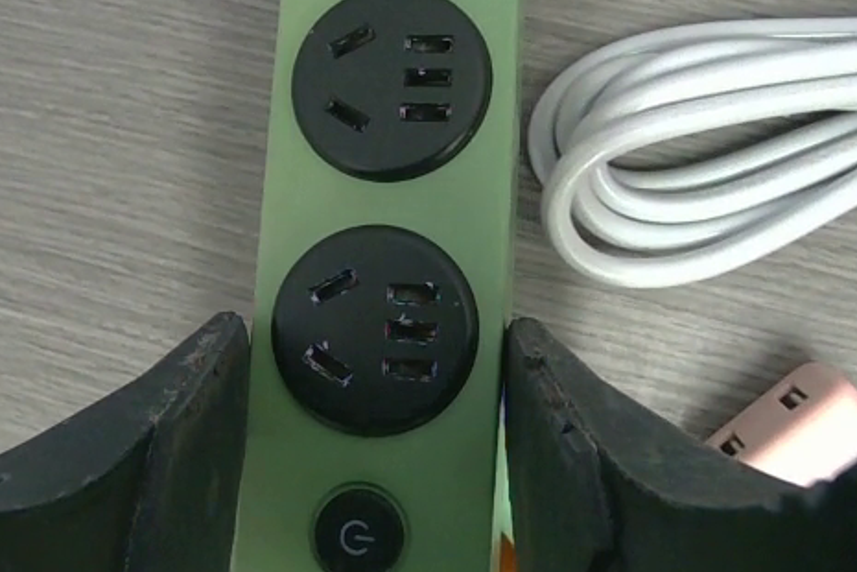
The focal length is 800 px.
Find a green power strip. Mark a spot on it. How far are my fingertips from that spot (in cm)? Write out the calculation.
Where the fingertips would meet: pixel (369, 337), depth ≈ 14.9 cm
Green power strip: pixel (389, 202), depth ≈ 13.6 cm
Forward = object depth − fingertip depth = 13.6 − 14.9 = -1.3 cm
Right of the fingertips ≈ 0.4 cm
Down from the fingertips ≈ -2.5 cm
Distance = √(forward² + right² + down²) = √((-1.3)² + 0.4² + (-2.5)²) = 2.8 cm
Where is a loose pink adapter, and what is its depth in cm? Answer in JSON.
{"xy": [804, 421], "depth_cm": 17.2}
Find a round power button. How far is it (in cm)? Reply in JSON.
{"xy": [349, 537], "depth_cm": 13.1}
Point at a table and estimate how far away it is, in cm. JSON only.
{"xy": [82, 128], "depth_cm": 21.9}
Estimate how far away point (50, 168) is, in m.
0.22
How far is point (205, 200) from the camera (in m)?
0.21
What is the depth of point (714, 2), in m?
0.19
